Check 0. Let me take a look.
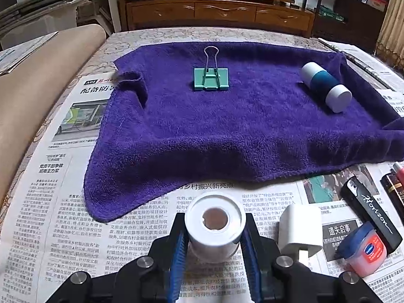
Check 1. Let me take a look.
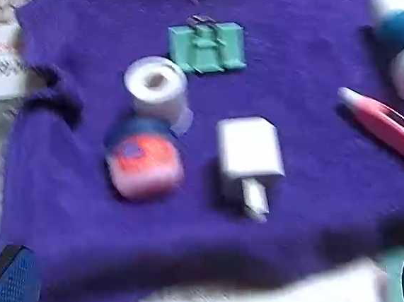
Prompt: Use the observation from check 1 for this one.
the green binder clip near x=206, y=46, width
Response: 4.4 centimetres.

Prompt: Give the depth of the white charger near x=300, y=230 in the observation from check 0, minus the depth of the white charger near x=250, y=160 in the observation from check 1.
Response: -6.9 centimetres.

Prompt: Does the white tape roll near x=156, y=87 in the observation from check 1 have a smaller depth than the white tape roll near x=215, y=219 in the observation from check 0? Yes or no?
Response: No.

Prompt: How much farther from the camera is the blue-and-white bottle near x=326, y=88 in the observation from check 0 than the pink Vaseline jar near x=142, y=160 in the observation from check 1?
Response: 3.7 centimetres.

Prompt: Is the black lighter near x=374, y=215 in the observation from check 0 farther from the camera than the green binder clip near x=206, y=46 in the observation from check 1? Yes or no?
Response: No.

